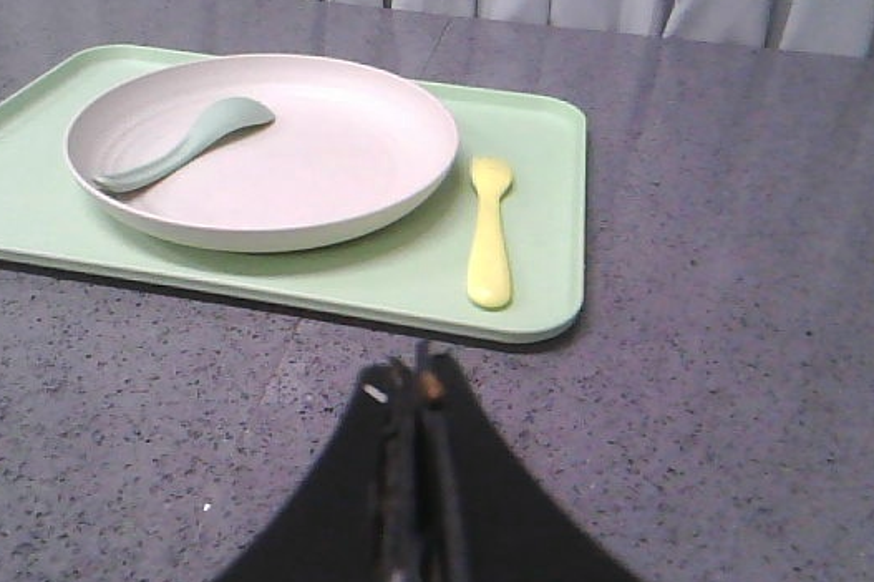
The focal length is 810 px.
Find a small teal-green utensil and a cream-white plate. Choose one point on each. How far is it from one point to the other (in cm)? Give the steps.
Small teal-green utensil: at (233, 113), depth ~ 52.6 cm
Cream-white plate: at (359, 145), depth ~ 53.2 cm
Difference across the image ~ 8.3 cm
Depth difference = 53.2 - 52.6 = 0.6 cm
Total distance = sqrt(difference across the image**2 + depth difference**2) = sqrt(8.3**2 + 0.6**2) = 8.3 cm
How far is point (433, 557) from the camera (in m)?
0.079
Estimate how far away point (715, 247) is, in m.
0.451
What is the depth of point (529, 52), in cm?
70.0
